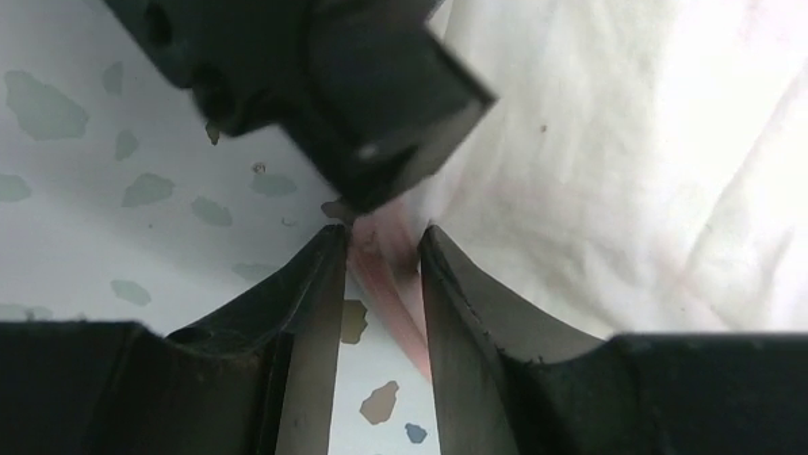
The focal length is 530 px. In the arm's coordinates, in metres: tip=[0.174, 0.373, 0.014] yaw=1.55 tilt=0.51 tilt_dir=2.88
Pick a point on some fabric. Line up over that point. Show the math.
Fabric: pixel (628, 187)
Where the gripper would land: (379, 230)
Error right in the image ≈ 0.074 m
Error up in the image ≈ 0.009 m
Image right, in the arm's axes = (cos(yaw), sin(yaw)) = (cos(1.55), sin(1.55)) = (0.021, 1.000)
Image up, in the arm's axes = (-sin(yaw), cos(yaw)) = (-1.000, 0.021)
Move = error right · image right + error up · image up = 0.074 · (0.021, 1.000) + 0.009 · (-1.000, 0.021) = (-0.007, 0.074) m
Target = tip + move = (0.174, 0.373) + (-0.007, 0.074) = (0.167, 0.447) m
Distance to move = √((-0.007)² + 0.074²) = 0.074 m
Lined up before moving (within 0.02 m)? 0.074 ≥ 0.02, so no
